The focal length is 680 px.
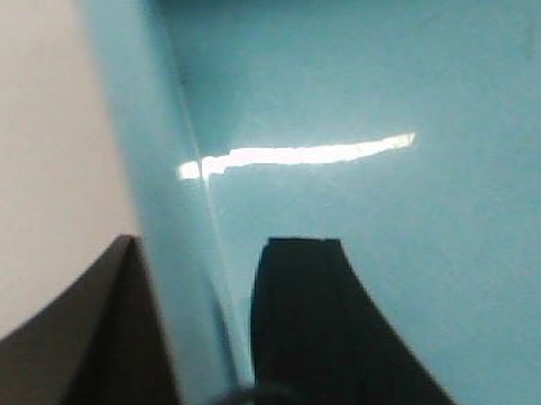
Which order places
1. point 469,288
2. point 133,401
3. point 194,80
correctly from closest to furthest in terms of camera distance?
point 133,401 → point 194,80 → point 469,288

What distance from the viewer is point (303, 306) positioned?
0.092m

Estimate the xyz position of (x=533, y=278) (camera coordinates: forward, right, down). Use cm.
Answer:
(21.4, 7.8, 2.2)

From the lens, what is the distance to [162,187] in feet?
0.632

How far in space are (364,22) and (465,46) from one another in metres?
0.030

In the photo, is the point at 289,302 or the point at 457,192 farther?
the point at 457,192

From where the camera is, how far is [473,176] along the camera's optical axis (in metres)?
0.206

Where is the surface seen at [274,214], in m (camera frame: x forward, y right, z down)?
(0.202, 0.001, 0.004)

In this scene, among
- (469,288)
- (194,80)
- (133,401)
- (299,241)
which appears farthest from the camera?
(469,288)

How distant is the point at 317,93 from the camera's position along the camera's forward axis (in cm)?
19.5

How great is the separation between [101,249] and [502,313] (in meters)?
0.123

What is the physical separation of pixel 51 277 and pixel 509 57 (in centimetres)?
15.3

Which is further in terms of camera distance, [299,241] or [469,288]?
[469,288]

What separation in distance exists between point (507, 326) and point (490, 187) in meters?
0.043

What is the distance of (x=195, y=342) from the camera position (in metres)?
0.095

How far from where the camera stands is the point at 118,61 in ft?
0.647

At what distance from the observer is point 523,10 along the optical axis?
198 mm

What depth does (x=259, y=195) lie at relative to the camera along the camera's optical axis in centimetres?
20.1

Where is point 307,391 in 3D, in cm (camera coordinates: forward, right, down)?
(7.6, 0.4, 2.0)

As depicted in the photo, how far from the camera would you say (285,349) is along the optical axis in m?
0.083

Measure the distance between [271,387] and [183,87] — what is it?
0.129 metres

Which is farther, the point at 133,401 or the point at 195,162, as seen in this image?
the point at 195,162

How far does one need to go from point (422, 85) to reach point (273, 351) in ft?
0.440
